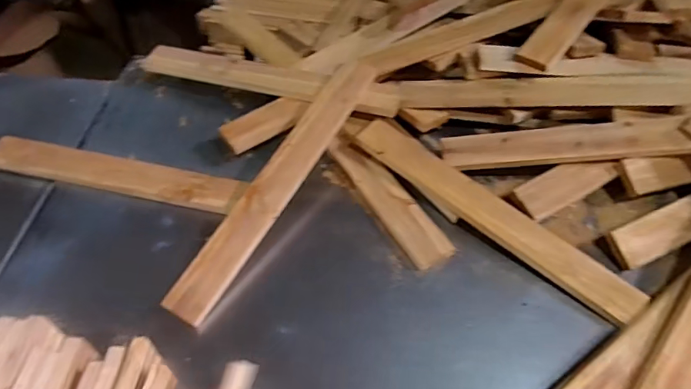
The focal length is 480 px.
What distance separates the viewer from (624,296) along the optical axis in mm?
673

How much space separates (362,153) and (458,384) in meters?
0.399

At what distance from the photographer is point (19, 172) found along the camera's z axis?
0.820 meters

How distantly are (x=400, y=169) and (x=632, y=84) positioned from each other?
42.9 cm

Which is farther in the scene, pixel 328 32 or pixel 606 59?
pixel 328 32

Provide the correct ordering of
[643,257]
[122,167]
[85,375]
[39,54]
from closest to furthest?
1. [85,375]
2. [643,257]
3. [122,167]
4. [39,54]

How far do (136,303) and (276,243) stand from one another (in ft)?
0.715

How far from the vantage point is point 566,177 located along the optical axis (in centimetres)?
80.1

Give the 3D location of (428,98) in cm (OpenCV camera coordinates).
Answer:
(15.1, -17.5, 88.0)

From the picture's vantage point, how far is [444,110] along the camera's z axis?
2.888ft

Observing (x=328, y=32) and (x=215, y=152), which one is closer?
(x=215, y=152)

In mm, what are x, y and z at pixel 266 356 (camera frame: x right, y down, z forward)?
(-103, 211, 625)

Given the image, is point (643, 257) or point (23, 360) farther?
point (643, 257)

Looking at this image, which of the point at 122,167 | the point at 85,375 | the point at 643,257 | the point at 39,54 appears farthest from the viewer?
the point at 39,54

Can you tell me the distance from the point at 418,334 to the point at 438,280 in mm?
89

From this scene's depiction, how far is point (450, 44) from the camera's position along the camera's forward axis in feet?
2.928

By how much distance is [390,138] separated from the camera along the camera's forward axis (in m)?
0.834

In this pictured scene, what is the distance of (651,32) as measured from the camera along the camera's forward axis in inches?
38.00

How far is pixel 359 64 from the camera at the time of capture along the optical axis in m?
0.849

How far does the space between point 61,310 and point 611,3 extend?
104.4 cm

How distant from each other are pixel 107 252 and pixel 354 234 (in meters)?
0.380

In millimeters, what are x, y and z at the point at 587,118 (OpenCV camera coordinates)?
(429, -134, 852)

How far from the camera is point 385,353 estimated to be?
0.633m
